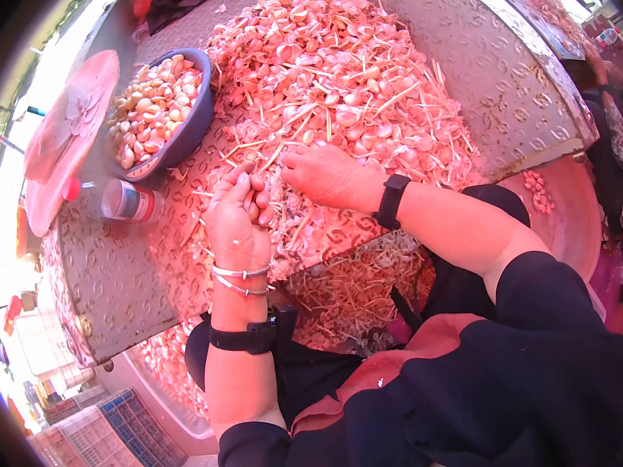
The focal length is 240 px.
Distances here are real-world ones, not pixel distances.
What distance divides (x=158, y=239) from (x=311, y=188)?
1.104ft

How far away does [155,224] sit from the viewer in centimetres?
42.6

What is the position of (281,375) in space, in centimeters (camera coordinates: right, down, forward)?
(-4.5, 19.4, 28.8)

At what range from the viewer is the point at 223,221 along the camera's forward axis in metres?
0.221

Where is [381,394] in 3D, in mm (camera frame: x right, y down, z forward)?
(81, 196, 235)

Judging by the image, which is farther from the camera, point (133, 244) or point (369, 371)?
point (133, 244)

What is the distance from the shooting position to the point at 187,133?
0.329 metres

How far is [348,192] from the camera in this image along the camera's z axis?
11.28 inches

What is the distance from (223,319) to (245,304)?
29 millimetres

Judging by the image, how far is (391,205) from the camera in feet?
0.848

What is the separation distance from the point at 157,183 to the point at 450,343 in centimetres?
58.4

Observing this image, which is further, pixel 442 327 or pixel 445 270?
pixel 445 270

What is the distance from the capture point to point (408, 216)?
0.249 m

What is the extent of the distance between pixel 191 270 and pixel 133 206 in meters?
0.160

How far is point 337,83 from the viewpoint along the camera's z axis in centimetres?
32.1

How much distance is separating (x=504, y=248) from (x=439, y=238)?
74mm

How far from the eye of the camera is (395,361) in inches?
9.98

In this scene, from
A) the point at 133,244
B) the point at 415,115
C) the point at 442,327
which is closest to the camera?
the point at 442,327

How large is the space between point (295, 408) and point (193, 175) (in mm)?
439

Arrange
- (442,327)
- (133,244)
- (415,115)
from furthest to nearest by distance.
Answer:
1. (133,244)
2. (415,115)
3. (442,327)

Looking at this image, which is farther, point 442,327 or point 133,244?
point 133,244

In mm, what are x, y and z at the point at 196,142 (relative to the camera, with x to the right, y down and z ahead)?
(-222, -174, 398)

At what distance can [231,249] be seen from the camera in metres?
0.220
